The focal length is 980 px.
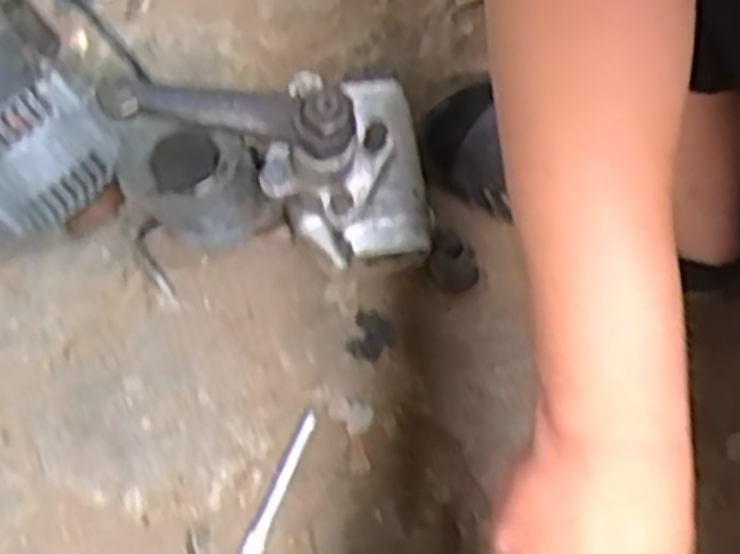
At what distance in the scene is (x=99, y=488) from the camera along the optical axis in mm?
761

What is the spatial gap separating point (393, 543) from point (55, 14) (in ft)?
1.804

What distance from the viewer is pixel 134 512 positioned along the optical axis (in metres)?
0.760

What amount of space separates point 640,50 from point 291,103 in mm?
285

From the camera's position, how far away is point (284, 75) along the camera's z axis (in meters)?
0.863

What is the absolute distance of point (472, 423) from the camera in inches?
29.67

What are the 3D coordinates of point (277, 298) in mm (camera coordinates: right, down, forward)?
(-74, 18, 798)

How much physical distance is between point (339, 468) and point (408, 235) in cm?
19.0

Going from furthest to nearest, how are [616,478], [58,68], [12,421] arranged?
[12,421]
[58,68]
[616,478]

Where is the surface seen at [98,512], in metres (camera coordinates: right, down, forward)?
(-0.207, 0.179, 0.760)

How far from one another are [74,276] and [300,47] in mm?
275

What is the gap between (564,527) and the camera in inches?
17.01

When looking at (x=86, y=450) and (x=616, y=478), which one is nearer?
(x=616, y=478)

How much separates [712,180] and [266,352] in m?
0.364

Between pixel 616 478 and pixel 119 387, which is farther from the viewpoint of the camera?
pixel 119 387

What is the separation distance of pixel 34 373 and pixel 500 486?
37.7 cm

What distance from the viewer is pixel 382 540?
0.737 m

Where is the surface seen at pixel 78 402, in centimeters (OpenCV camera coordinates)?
(-22.6, 9.7, 77.4)

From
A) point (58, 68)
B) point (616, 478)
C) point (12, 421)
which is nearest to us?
point (616, 478)

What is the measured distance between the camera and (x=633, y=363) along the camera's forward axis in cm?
42.1

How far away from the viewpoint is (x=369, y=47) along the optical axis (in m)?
0.843

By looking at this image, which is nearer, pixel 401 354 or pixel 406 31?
pixel 401 354

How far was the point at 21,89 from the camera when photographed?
69.7 cm
